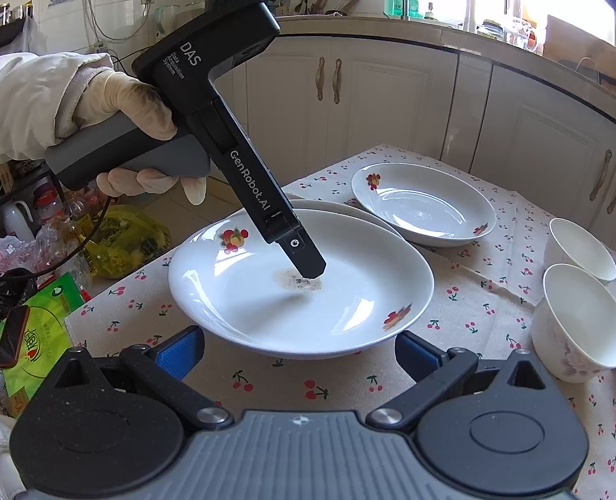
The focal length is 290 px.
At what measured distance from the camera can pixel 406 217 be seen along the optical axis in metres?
0.34

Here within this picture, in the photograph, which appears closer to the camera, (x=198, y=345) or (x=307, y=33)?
(x=198, y=345)

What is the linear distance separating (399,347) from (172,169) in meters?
0.18

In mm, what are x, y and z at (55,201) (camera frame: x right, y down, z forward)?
(-1151, -238, 975)

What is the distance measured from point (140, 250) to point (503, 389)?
1.17 metres

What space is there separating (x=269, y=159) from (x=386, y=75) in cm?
58.3

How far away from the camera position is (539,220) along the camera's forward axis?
36.6cm

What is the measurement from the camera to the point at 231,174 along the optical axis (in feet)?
0.46

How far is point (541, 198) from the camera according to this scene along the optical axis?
57.0 centimetres

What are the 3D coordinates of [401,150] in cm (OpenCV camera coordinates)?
(18.2, -19.6, 53.5)

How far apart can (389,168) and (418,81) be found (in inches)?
17.52

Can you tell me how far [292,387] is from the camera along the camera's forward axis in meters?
0.18

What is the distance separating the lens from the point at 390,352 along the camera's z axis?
0.20 m

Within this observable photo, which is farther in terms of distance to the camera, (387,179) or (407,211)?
(387,179)

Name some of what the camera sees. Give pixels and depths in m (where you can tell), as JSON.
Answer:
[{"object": "cherry-print tablecloth", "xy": [350, 386], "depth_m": 0.176}, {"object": "brown stain", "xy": [300, 281]}]

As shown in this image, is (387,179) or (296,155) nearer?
(387,179)

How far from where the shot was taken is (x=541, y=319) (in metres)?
0.17

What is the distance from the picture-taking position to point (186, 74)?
0.426 ft
